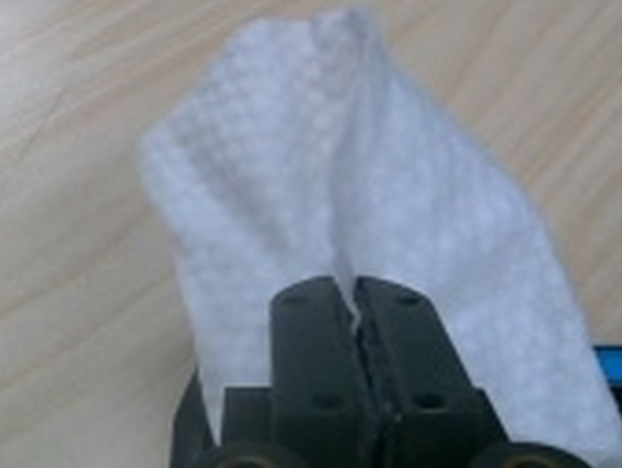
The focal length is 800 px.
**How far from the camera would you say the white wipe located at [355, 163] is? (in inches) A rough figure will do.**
Somewhere near 5 in.

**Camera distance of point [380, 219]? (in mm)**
Depth: 119 mm.

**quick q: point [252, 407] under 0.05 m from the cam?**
no

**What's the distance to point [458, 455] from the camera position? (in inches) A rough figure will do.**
3 in from the camera.

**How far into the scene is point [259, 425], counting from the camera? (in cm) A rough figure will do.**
About 8 cm from the camera.

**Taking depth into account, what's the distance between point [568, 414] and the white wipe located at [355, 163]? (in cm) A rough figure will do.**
I get 5 cm.

